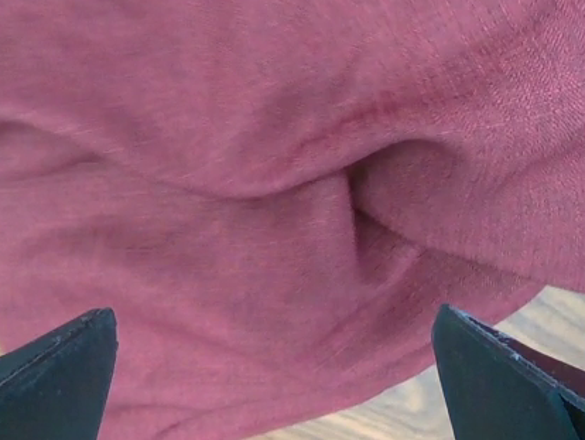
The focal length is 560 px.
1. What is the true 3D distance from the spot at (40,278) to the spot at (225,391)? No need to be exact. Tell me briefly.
Measured in 3D, the distance from the spot at (40,278) to the spot at (225,391) is 107 millimeters.
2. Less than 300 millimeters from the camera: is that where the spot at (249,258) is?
Yes.
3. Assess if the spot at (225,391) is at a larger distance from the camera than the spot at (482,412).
Yes.
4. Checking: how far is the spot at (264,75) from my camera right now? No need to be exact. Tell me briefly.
From the lens, the spot at (264,75) is about 230 millimeters away.
